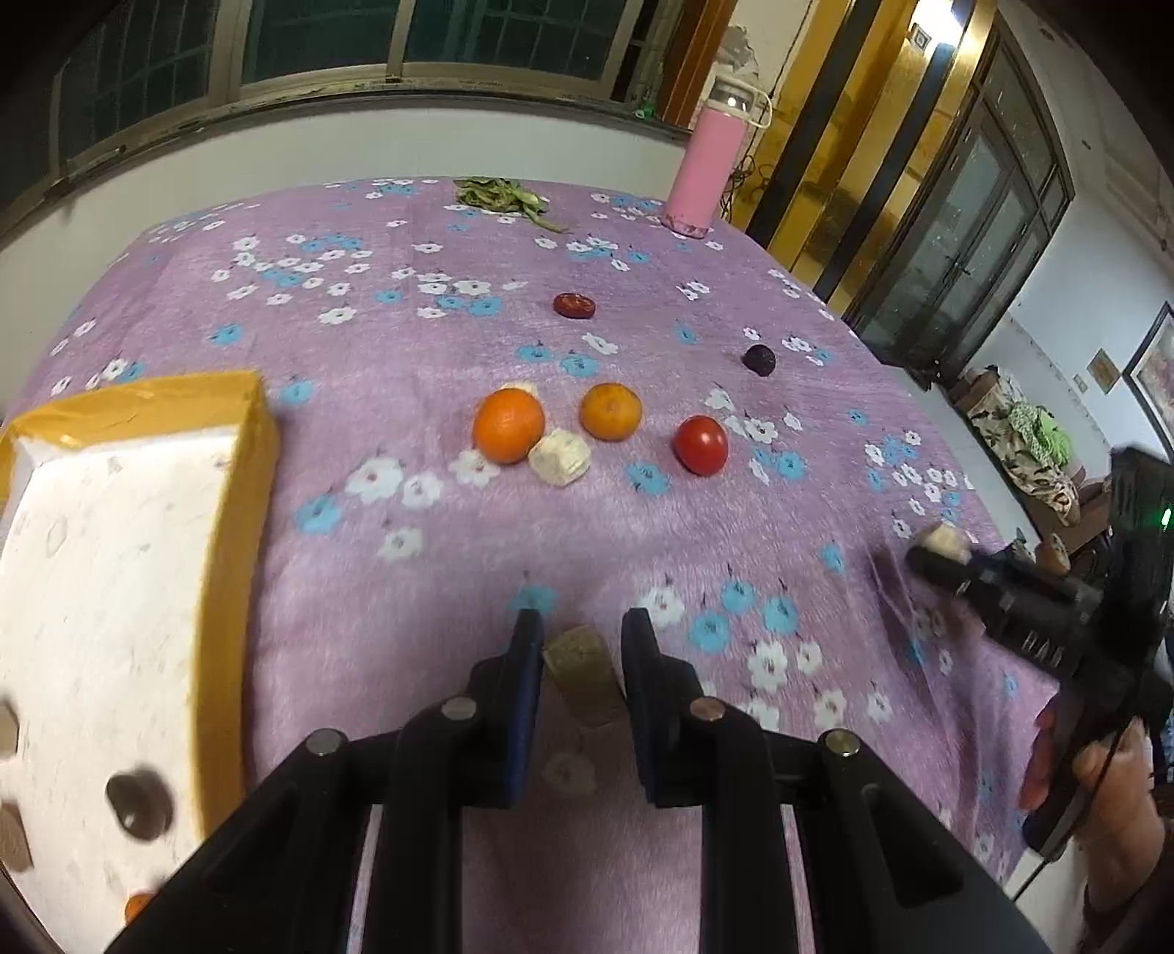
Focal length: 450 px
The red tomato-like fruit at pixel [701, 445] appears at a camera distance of 22.5 cm.
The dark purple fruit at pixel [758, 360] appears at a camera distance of 31.7 cm.
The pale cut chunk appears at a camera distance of 19.6 cm.
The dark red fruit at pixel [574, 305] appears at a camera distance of 29.5 cm.
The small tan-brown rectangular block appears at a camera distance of 11.0 cm.
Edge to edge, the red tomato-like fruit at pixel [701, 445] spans 3.3 cm.
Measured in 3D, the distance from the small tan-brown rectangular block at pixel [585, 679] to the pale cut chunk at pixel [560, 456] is 10.9 cm.
